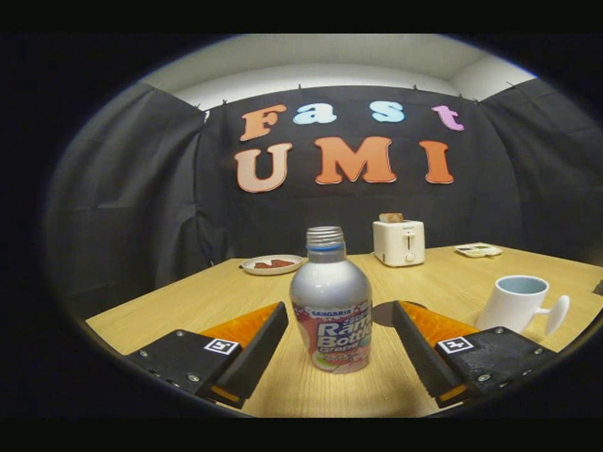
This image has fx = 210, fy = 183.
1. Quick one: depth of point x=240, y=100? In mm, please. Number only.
954
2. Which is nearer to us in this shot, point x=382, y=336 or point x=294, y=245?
point x=382, y=336
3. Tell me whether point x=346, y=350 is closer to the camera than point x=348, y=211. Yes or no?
yes
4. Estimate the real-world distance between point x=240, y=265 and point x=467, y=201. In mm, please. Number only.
1003
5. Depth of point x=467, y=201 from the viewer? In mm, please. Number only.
689
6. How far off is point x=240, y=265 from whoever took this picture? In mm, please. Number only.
729
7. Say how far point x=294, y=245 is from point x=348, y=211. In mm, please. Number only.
289
